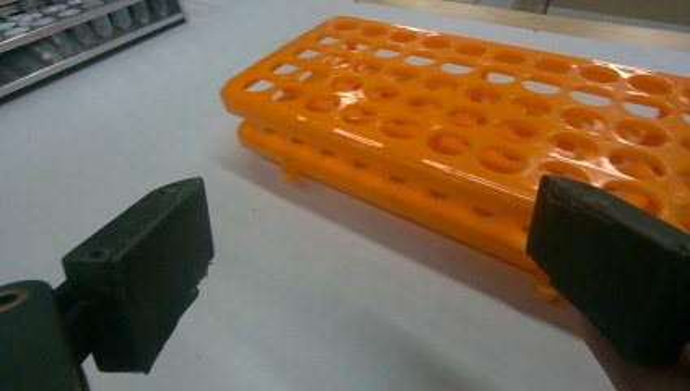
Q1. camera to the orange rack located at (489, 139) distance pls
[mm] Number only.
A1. 150

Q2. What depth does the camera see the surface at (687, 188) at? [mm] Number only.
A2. 125

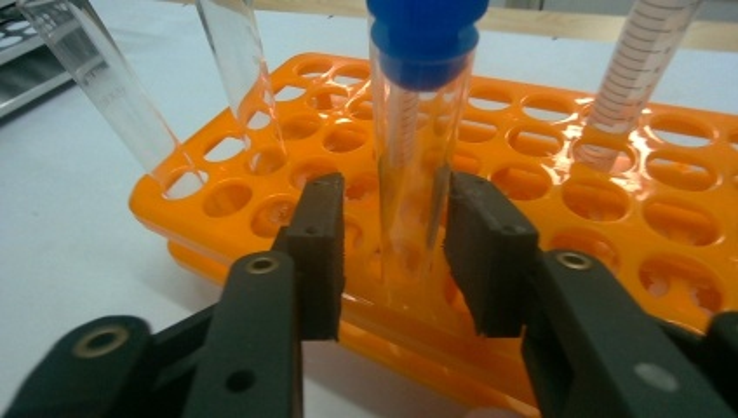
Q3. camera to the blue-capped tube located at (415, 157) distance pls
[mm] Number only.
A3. 59

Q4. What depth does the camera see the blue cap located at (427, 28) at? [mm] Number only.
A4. 39

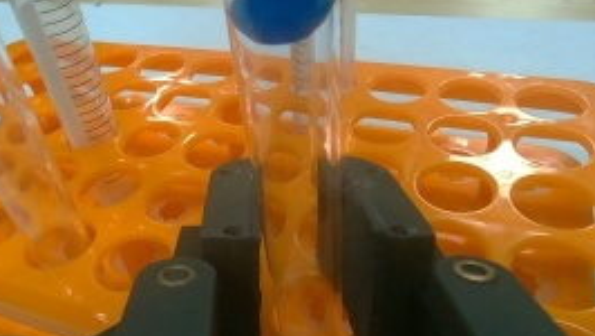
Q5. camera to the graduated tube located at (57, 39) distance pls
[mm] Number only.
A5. 127

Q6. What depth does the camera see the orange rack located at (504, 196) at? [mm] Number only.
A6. 120

